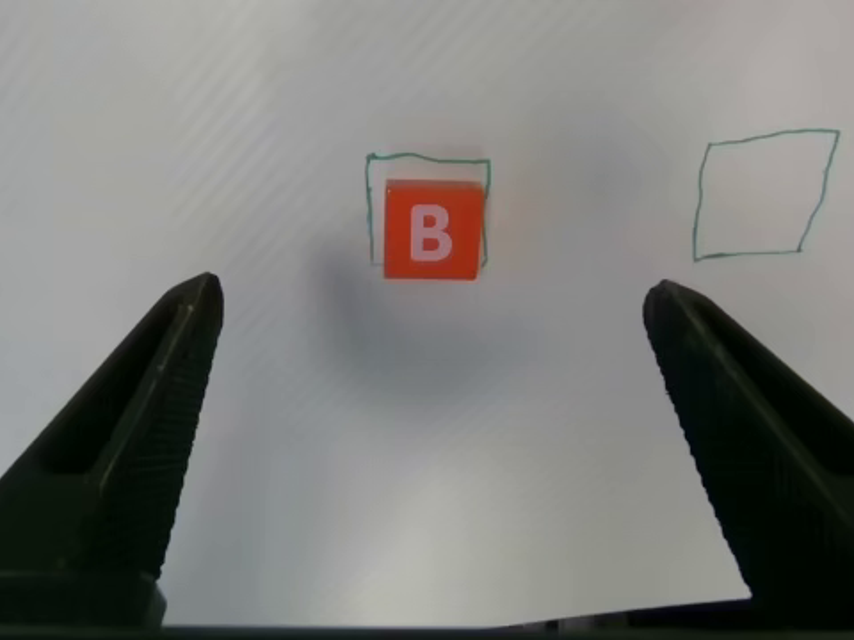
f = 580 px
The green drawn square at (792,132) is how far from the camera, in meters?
0.182
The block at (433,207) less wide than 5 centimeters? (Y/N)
Y
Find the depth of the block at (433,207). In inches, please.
6.9
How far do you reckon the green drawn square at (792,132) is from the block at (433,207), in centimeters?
11.9
